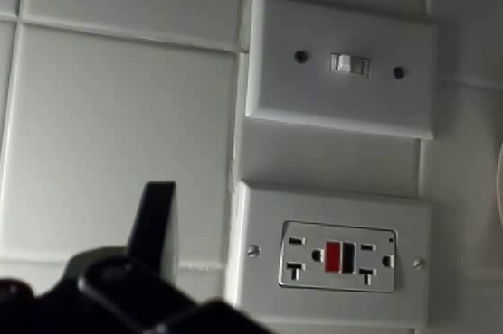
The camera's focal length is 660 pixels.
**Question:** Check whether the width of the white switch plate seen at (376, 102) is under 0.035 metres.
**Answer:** no

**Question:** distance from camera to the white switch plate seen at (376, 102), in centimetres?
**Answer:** 36.8 centimetres

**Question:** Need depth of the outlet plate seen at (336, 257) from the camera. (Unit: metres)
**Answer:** 0.349 metres

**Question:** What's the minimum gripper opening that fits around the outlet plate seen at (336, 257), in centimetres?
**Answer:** 3.3 centimetres

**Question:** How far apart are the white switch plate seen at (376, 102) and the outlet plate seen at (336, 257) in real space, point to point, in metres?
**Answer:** 0.088 metres

